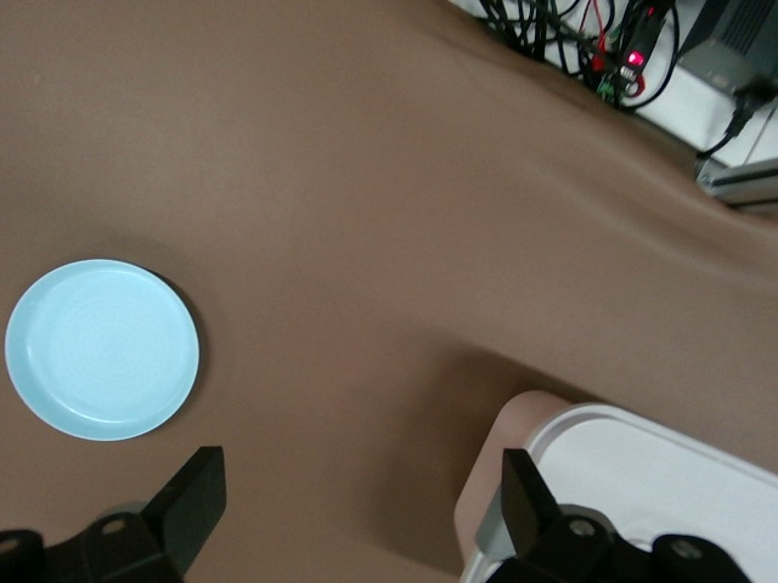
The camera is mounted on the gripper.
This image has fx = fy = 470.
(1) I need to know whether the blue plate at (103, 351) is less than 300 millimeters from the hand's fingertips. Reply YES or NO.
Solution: NO
